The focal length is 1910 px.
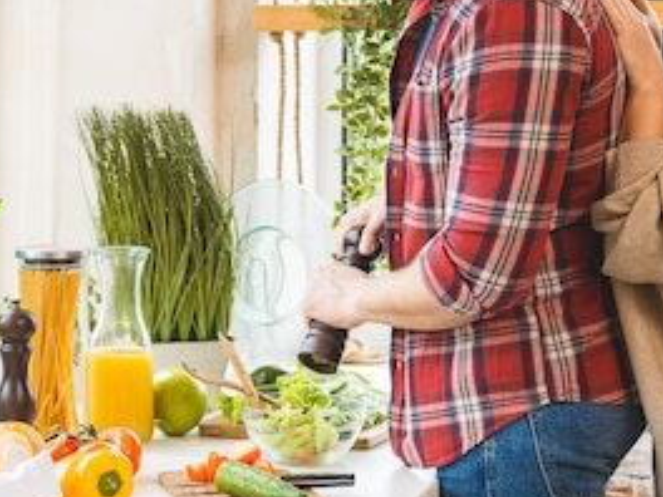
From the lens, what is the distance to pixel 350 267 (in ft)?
8.71

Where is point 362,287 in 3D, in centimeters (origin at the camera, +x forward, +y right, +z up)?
(253, 4, -5)

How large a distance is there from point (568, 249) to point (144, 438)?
79 centimetres

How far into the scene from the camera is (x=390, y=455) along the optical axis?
112 inches

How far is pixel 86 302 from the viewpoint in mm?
2973

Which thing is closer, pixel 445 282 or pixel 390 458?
pixel 445 282

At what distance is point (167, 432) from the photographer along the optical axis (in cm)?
298

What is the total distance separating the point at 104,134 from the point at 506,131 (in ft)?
3.60

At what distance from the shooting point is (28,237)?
3538 millimetres

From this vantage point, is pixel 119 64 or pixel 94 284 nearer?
pixel 94 284

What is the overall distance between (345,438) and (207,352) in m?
0.51

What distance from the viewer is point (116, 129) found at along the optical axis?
10.6ft

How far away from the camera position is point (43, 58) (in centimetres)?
351

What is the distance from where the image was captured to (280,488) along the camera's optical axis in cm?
250

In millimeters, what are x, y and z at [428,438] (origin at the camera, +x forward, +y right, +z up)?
(2489, 124, -244)

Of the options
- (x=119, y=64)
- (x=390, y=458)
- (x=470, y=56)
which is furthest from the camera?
(x=119, y=64)

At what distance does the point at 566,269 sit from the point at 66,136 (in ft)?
4.40

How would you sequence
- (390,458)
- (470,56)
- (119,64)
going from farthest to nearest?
(119,64) > (390,458) > (470,56)

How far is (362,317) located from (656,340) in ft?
1.23

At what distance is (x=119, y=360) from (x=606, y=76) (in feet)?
2.92

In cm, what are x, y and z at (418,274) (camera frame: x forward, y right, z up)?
(240, 11, -3)

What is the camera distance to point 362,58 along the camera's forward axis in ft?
11.5
